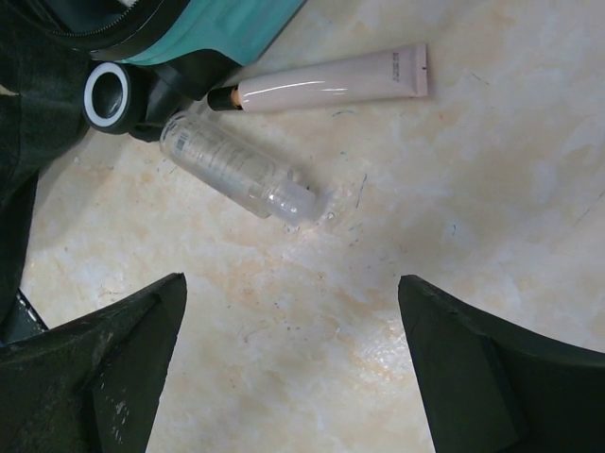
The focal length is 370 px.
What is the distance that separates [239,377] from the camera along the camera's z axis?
307 millimetres

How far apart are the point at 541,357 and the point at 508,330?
2.2cm

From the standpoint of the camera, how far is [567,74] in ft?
0.688

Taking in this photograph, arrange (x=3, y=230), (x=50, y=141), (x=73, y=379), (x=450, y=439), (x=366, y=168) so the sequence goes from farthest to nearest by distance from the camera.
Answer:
(x=3, y=230)
(x=50, y=141)
(x=366, y=168)
(x=450, y=439)
(x=73, y=379)

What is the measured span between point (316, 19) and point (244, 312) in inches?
8.90

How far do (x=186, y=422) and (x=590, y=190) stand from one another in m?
0.356

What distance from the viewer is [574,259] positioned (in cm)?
21.7

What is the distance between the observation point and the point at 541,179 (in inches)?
8.64

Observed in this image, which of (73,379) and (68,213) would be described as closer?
(73,379)

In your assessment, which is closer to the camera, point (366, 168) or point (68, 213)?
point (366, 168)

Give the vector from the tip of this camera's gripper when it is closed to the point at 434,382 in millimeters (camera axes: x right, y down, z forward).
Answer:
(44, 27, -36)

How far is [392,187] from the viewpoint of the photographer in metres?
0.250

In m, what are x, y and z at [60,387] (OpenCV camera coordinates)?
(-0.047, 0.031, 0.071)

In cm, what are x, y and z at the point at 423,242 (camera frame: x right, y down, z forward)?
(8.1, 0.8, 24.6)

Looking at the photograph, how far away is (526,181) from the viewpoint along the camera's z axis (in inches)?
8.75

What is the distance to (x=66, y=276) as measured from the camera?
368 mm

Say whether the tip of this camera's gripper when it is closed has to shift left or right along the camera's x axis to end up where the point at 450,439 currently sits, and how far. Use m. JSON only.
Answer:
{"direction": "right", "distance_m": 0.044}

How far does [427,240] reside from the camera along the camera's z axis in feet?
0.805

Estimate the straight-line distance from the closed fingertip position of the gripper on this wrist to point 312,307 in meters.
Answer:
0.135

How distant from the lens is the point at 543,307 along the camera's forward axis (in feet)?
0.739

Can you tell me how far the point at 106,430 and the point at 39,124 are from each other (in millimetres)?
302

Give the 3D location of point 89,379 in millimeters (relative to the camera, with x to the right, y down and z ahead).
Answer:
(-47, 33, 81)

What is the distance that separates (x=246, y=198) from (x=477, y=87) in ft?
0.531

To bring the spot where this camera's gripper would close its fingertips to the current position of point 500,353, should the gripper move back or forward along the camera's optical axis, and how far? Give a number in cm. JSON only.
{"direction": "back", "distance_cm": 7.2}

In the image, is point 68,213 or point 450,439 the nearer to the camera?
point 450,439

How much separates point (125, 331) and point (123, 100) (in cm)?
21.6

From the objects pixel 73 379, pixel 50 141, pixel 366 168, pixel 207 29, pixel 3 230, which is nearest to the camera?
pixel 73 379
